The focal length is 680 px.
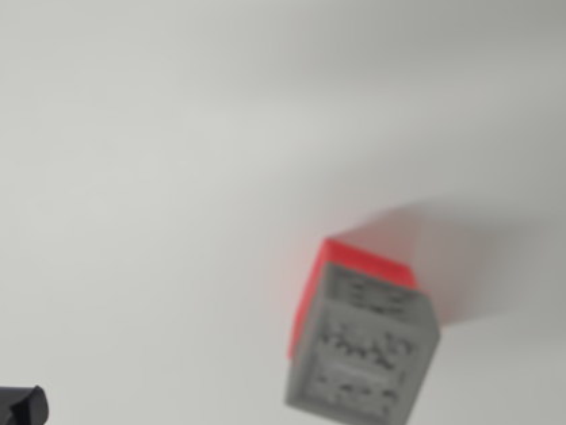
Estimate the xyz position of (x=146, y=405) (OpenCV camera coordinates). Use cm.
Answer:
(-8.3, 11.8, 42.5)

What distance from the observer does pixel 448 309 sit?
39.3 cm

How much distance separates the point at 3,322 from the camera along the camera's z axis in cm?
42.0

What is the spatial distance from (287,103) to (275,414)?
18.8cm

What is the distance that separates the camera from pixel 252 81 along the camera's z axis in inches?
14.71

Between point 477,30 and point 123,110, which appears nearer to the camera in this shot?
point 477,30

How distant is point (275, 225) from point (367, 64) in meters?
0.103

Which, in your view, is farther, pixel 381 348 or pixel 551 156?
pixel 551 156

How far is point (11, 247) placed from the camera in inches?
16.07

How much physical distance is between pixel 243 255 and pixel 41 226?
4.55 inches

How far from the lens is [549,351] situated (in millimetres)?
394

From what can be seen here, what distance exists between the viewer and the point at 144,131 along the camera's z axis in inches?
15.18

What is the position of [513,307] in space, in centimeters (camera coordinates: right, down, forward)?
(13.4, 5.5, 38.9)

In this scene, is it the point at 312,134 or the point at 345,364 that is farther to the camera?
the point at 312,134

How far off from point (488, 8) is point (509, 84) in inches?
1.61

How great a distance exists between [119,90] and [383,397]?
21.5cm

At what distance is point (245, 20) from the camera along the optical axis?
0.367 meters

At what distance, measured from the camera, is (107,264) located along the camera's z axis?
15.97 inches

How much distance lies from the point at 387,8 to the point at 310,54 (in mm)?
47

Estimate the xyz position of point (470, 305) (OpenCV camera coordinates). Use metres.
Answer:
(0.109, 0.054, 0.391)

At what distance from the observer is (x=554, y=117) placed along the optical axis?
0.363 metres

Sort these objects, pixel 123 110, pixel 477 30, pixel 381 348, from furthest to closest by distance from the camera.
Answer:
pixel 123 110 > pixel 477 30 > pixel 381 348

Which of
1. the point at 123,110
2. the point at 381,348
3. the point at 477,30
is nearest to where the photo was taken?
the point at 381,348
